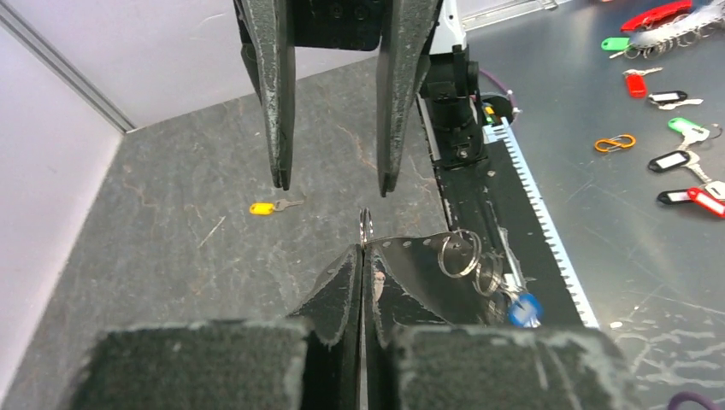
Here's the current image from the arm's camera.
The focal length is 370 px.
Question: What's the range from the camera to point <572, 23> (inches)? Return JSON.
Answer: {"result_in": 27.1}

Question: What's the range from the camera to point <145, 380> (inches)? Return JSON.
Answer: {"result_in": 1.2}

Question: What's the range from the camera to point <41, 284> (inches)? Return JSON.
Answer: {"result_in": 26.1}

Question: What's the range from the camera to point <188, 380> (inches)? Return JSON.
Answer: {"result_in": 1.2}

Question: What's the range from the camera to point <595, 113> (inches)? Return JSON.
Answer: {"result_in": 22.0}

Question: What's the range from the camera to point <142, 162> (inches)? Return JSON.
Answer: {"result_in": 32.0}

